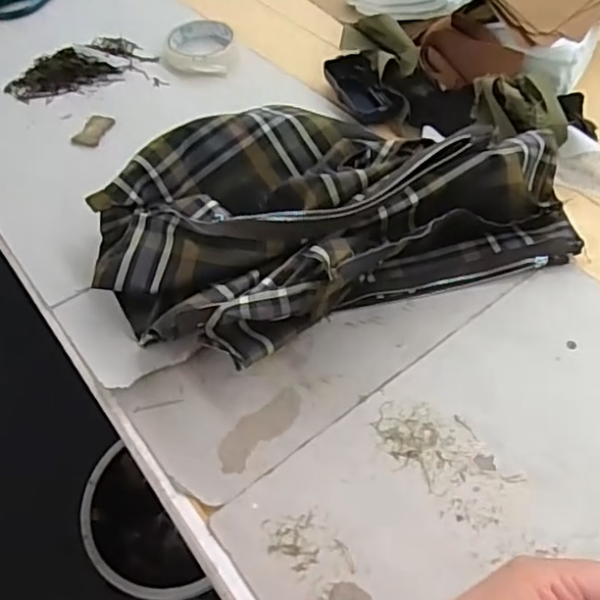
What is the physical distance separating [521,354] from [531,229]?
133 millimetres

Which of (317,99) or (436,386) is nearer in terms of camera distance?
(436,386)

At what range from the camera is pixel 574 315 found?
482mm

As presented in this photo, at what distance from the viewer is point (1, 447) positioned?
1.529 metres

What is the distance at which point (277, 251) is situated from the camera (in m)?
0.452

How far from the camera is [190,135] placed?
20.96 inches

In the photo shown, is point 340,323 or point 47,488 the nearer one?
point 340,323

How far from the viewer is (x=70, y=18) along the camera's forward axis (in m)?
0.837

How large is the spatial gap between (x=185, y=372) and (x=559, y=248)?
32.6cm

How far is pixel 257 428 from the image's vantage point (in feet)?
1.413

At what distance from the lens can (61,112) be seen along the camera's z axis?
2.287ft

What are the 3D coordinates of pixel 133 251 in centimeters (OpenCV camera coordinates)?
(-13.2, -3.9, 47.7)

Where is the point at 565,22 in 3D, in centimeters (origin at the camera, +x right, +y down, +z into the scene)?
(26.9, -28.2, 60.7)

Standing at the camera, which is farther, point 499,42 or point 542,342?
point 499,42

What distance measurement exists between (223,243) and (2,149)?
343 mm

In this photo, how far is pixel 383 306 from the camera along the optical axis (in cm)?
49.6

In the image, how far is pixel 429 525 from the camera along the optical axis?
1.260 feet

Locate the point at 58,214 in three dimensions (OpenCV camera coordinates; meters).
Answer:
(-0.232, -0.082, 0.575)

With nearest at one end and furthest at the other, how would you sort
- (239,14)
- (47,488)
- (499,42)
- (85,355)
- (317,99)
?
(85,355), (499,42), (317,99), (239,14), (47,488)

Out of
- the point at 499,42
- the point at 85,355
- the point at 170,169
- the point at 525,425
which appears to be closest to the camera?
the point at 525,425

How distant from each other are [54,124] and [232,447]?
462 mm

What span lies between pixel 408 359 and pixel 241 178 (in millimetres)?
229

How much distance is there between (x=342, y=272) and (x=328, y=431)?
0.374 ft
